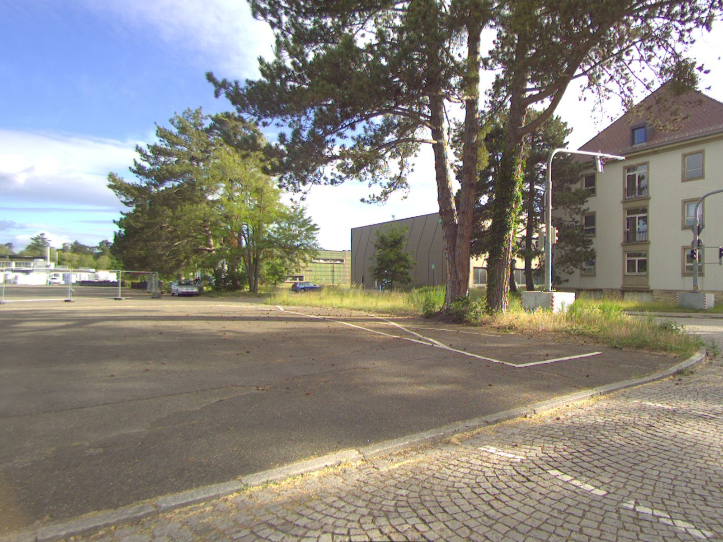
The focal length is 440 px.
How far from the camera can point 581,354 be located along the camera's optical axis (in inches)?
332

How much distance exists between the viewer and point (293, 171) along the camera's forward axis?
1023 centimetres

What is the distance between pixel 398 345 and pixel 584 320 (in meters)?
6.95

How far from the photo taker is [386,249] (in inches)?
1720

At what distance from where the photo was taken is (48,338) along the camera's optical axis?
9.04m

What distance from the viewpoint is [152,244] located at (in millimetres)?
42511

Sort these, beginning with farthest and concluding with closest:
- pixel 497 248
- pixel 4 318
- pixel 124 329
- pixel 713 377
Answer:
pixel 497 248, pixel 4 318, pixel 124 329, pixel 713 377

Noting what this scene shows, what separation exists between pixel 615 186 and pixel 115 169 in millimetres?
45580

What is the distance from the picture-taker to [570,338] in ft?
32.7

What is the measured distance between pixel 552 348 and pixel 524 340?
2.94 feet

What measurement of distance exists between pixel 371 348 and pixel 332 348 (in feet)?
2.49

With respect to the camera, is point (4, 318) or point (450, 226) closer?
point (4, 318)

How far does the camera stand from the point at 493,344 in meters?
9.28

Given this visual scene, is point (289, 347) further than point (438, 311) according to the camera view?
No

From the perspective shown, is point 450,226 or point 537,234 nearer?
point 450,226

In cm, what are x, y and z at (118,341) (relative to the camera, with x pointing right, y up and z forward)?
(-464, -130, 882)

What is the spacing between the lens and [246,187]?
46402 mm

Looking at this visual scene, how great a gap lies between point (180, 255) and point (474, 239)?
3333cm

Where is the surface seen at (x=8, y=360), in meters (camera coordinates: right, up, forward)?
(-5.37, -1.32, 7.13)

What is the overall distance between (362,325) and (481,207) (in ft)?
96.6

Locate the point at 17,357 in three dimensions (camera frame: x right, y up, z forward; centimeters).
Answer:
(-531, -130, 722)

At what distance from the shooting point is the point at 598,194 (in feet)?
126

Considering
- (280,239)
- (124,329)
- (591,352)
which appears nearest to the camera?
(591,352)
